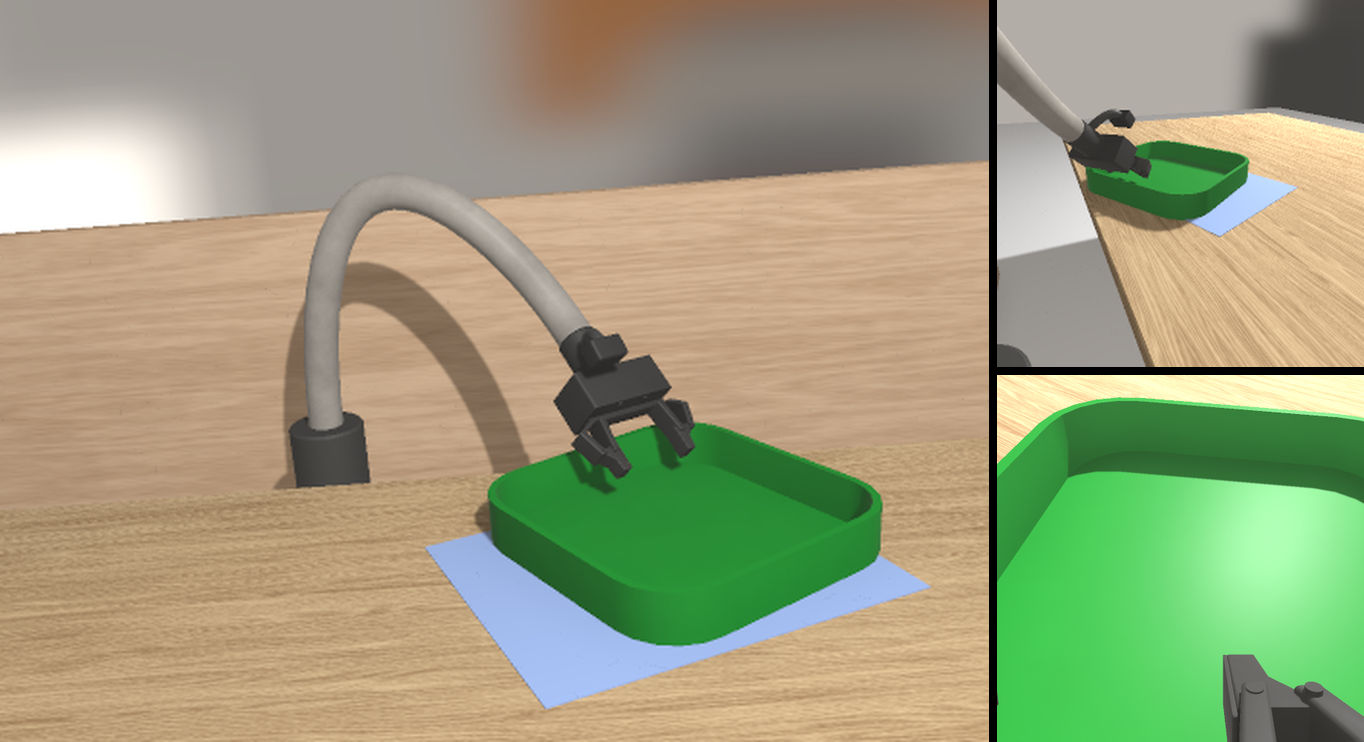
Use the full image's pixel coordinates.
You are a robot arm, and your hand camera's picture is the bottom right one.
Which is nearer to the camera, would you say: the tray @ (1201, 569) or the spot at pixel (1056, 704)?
spot at pixel (1056, 704)

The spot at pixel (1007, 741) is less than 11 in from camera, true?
Yes

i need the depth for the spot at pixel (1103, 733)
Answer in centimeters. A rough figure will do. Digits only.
12

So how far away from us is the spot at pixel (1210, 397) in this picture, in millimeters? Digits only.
369

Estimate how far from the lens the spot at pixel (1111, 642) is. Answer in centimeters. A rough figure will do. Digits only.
14

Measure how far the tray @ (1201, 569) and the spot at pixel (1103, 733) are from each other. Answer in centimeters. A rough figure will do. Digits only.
10

